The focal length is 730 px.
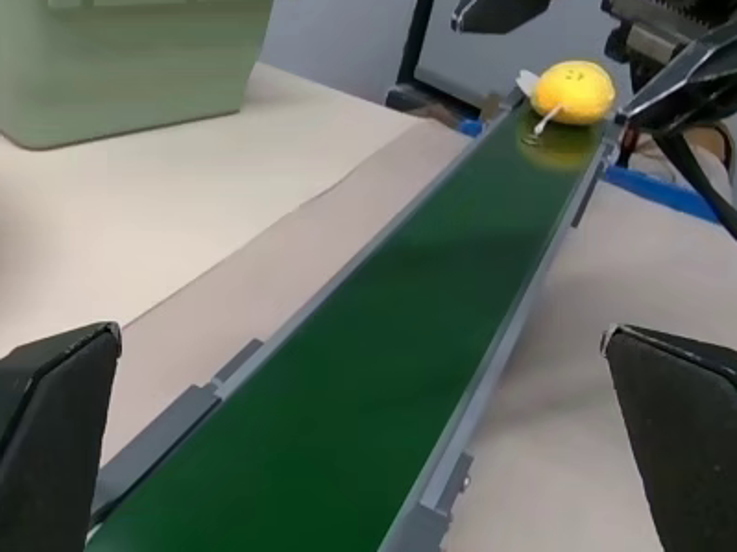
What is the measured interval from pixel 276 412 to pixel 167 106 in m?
0.44

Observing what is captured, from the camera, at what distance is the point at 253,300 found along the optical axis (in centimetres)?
44.4

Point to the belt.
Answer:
(394, 357)

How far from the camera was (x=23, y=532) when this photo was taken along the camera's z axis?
2.51 inches

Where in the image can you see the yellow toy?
[573,87]

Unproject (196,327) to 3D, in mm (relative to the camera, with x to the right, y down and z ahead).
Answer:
(-97, 30, 406)

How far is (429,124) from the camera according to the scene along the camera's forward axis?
805 mm

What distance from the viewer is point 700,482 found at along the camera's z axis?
0.274 feet

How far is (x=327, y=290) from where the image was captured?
347 millimetres

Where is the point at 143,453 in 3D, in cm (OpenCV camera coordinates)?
(-7.6, 6.0, 23.8)

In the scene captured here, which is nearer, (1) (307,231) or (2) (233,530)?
(2) (233,530)

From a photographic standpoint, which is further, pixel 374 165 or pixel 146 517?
pixel 374 165

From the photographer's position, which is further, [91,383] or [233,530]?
[233,530]

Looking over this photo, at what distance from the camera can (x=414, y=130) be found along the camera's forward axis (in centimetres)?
78.5

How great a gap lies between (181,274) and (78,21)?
8.31 inches

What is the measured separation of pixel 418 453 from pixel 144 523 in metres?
0.10

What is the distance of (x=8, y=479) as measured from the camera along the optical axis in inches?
2.40

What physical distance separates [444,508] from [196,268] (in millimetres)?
263

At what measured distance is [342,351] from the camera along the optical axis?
1.010ft
